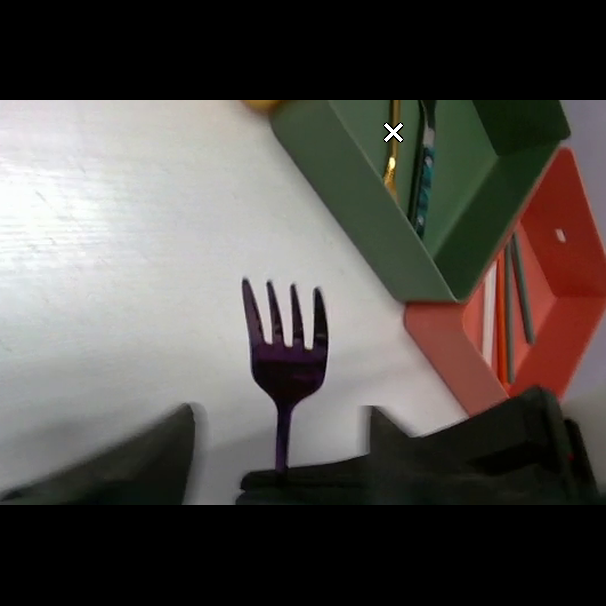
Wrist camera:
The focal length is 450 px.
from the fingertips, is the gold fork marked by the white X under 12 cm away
no
